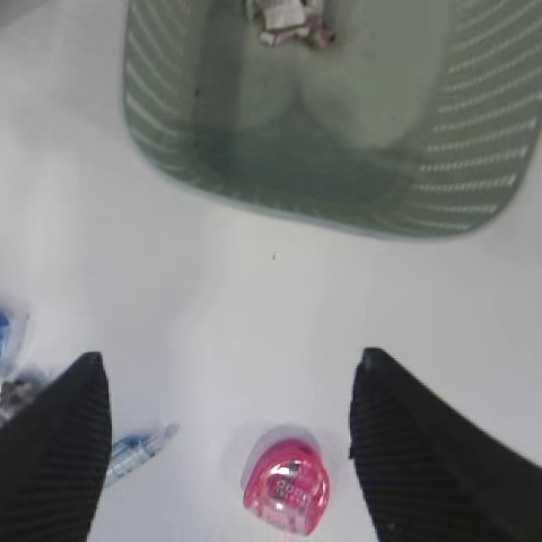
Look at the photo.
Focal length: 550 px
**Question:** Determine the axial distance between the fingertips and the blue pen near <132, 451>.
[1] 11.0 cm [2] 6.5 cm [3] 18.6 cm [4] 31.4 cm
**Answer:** [1]

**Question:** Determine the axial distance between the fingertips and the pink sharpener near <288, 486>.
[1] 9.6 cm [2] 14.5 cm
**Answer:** [1]

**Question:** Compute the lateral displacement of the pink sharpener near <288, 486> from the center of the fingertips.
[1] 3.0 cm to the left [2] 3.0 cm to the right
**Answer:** [2]

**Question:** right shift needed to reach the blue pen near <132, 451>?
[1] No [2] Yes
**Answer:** [1]

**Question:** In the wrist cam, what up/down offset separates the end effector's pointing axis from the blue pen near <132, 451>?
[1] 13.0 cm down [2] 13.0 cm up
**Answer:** [1]

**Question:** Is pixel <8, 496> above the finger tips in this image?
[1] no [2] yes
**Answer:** [1]

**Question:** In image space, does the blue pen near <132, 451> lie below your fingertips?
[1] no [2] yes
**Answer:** [2]

